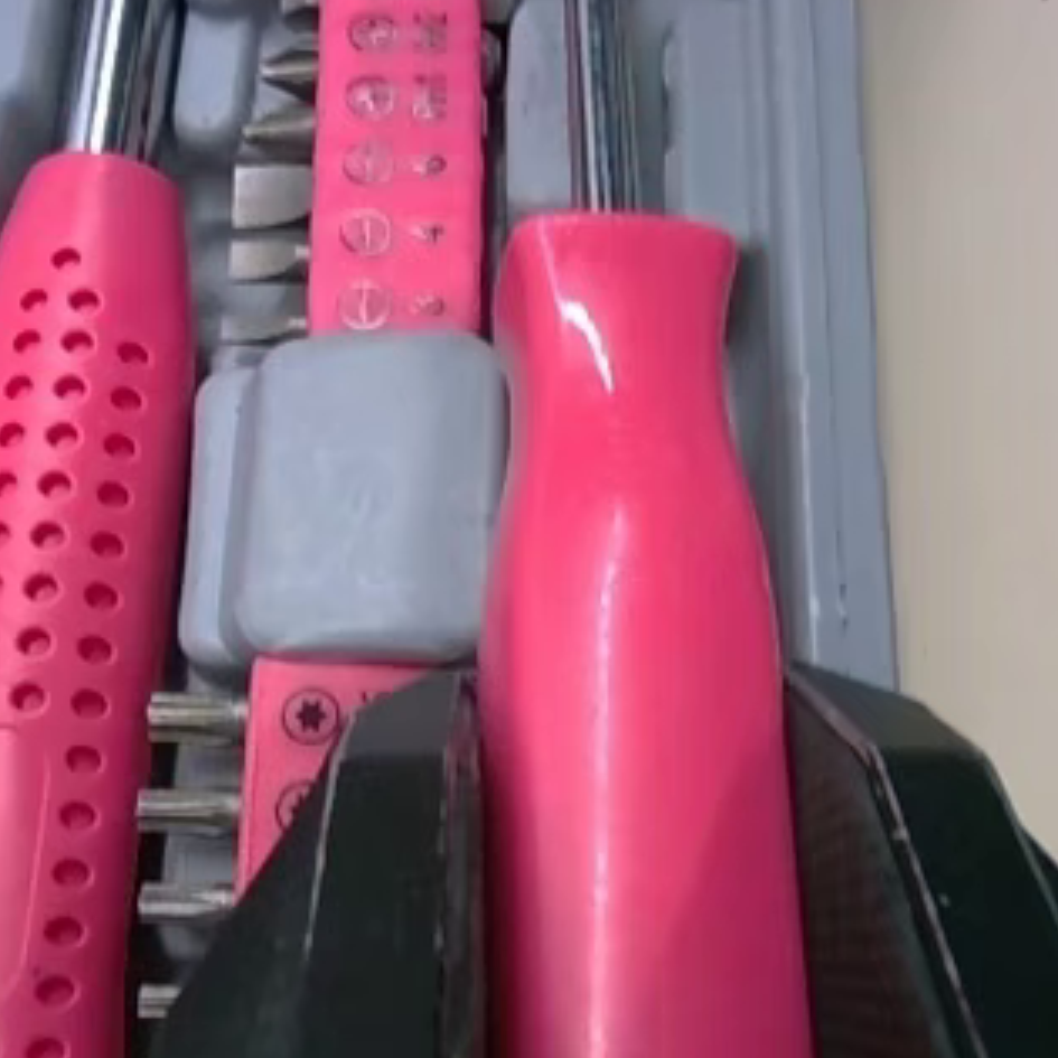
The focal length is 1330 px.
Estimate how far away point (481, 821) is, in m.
0.084
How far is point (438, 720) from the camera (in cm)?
8.3
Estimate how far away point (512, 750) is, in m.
0.085
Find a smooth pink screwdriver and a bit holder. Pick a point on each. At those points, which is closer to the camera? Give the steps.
Smooth pink screwdriver: pixel (639, 898), depth ≈ 7.8 cm
Bit holder: pixel (361, 122), depth ≈ 12.0 cm
Compare the depths: 7.8 < 12.0
Answer: smooth pink screwdriver
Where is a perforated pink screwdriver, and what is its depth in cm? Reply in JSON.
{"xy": [1, 760], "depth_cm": 9.8}
